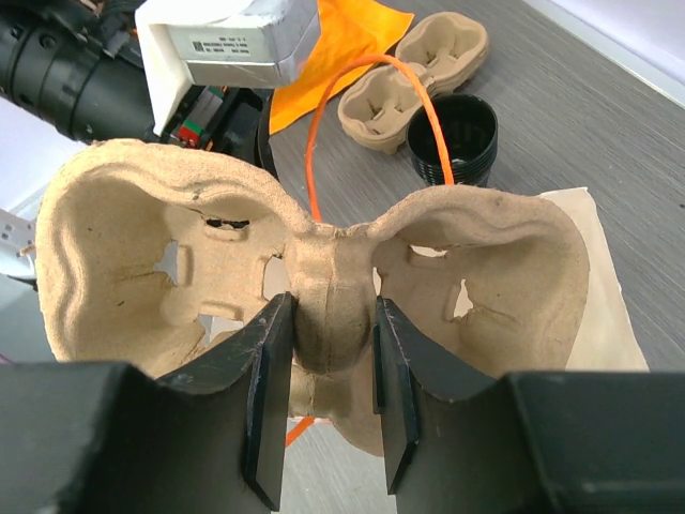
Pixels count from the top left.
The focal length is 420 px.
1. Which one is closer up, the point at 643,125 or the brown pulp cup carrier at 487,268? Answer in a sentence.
Between the point at 643,125 and the brown pulp cup carrier at 487,268, the one closer to the camera is the brown pulp cup carrier at 487,268.
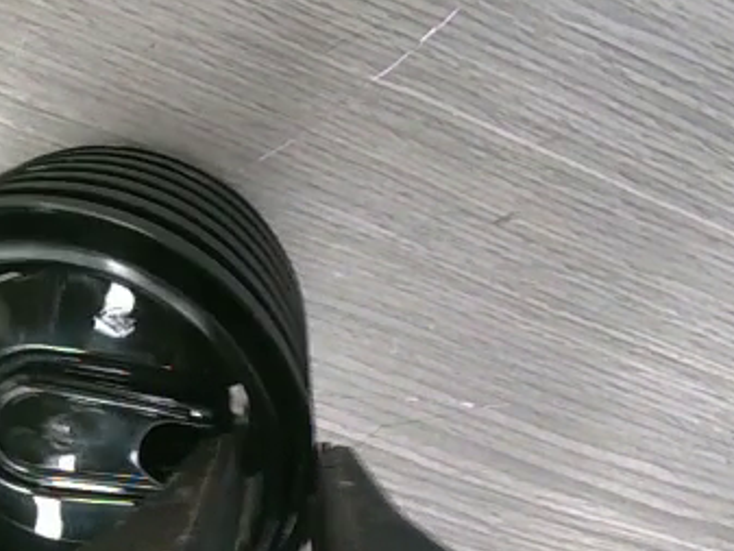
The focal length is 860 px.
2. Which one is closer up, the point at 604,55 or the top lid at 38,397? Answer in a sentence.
Between the point at 604,55 and the top lid at 38,397, the one closer to the camera is the top lid at 38,397.
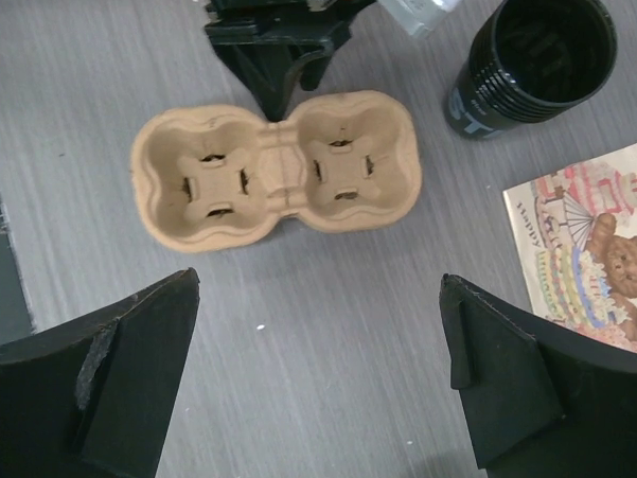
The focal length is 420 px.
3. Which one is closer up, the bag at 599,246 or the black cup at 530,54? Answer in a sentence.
Between the bag at 599,246 and the black cup at 530,54, the one closer to the camera is the bag.
